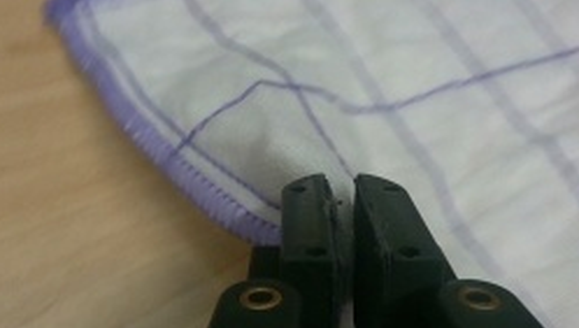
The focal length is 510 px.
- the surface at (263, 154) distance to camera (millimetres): 147
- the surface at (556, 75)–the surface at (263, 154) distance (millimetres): 125
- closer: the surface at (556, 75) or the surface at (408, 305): surface at (408, 305)
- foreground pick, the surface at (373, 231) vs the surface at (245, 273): surface at (373, 231)
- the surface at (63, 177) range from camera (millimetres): 145
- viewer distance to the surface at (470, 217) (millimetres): 154
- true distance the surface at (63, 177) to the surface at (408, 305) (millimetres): 109
